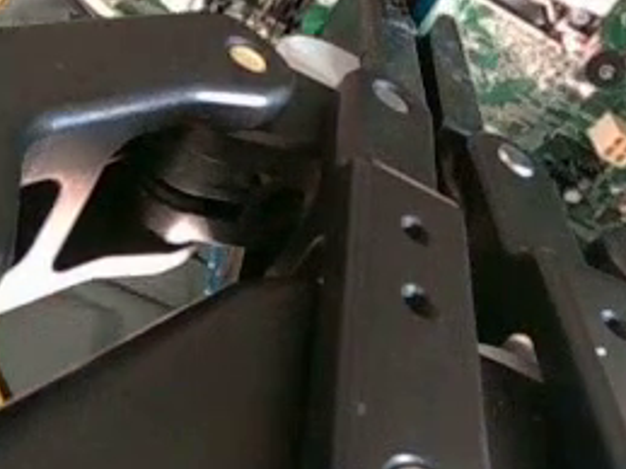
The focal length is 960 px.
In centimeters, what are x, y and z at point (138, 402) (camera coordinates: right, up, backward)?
(-1.3, -1.2, -7.5)

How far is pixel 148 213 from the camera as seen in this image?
114 millimetres

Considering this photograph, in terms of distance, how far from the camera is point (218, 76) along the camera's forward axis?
0.358ft

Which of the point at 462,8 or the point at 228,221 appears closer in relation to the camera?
the point at 228,221

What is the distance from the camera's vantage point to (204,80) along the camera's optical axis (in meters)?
0.107

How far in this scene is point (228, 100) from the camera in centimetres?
10.8

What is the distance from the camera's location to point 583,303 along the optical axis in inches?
3.87

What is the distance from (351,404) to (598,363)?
0.094 ft

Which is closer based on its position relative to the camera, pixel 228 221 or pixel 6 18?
pixel 228 221

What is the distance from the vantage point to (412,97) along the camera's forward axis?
128 millimetres

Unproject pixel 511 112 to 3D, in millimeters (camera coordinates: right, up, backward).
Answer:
(61, 37, -291)

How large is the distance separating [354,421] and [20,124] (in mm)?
41

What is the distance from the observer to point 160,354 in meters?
0.079

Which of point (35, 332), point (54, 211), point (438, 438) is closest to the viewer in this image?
point (438, 438)

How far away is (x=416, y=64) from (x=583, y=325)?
61 millimetres

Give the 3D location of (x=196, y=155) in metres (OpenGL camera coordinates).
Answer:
(-0.014, 0.009, -0.112)

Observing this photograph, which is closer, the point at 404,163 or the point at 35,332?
the point at 404,163

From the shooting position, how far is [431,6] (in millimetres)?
158

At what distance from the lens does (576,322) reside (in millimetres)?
95

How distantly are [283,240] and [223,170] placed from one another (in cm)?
1.2

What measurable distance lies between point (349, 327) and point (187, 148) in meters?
0.039

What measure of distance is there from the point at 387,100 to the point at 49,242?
48 mm

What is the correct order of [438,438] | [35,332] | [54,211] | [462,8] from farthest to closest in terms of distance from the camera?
[35,332] > [462,8] > [54,211] > [438,438]
